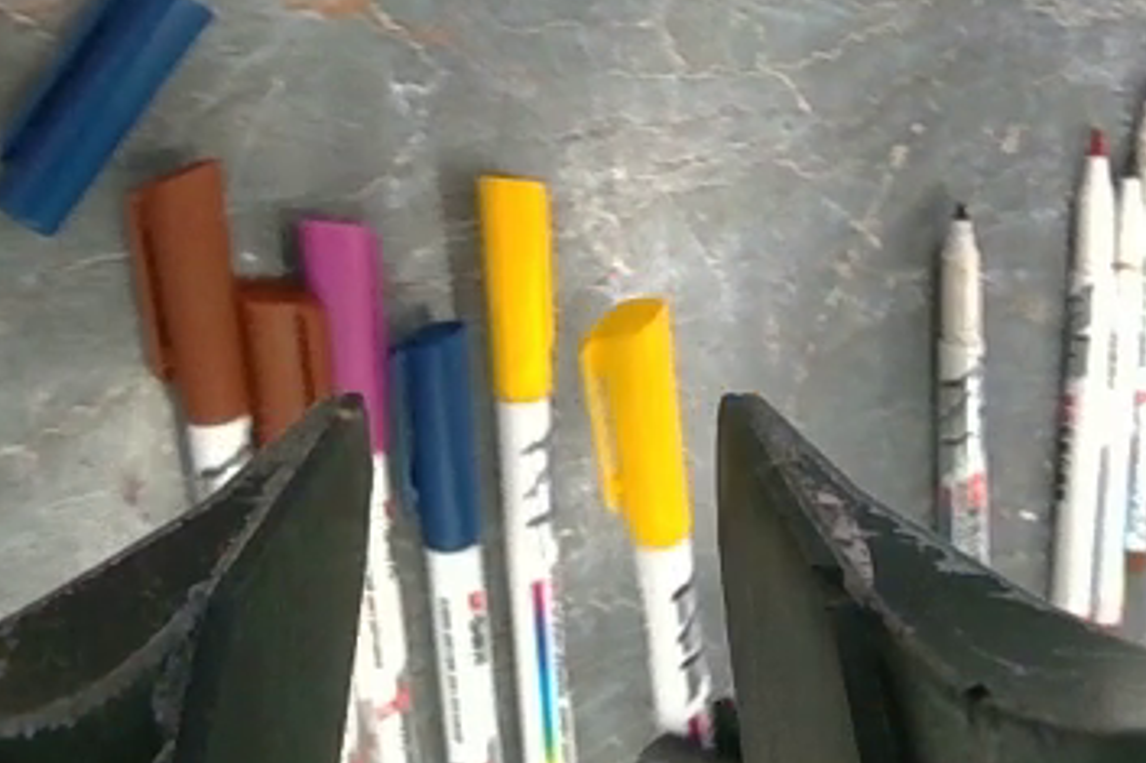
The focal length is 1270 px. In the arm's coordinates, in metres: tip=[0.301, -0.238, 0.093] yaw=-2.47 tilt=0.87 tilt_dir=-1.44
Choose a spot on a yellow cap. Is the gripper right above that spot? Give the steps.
Yellow cap: at (634, 423)
Spot straight below the gripper: (322, 318)
Offset right in the image ~ 0.037 m
Offset up in the image ~ -0.014 m
Image right, in the arm's axes = (cos(yaw), sin(yaw)) = (cos(-2.47), sin(-2.47)) = (-0.783, -0.622)
Image up, in the arm's axes = (-sin(yaw), cos(yaw)) = (0.622, -0.783)
Move = offset right * image right + offset up * image up = 0.037 * (-0.783, -0.622) + (-0.014) * (0.622, -0.783) = (-0.038, -0.012) m
New position = tip + move = (0.301, -0.238) + (-0.038, -0.012) = (0.263, -0.250) m
Length of the move = sqrt((-0.038)**2 + (-0.012)**2) = 0.040 m
Lined up (within 0.02 m)? 0.040 >= 0.02, so no
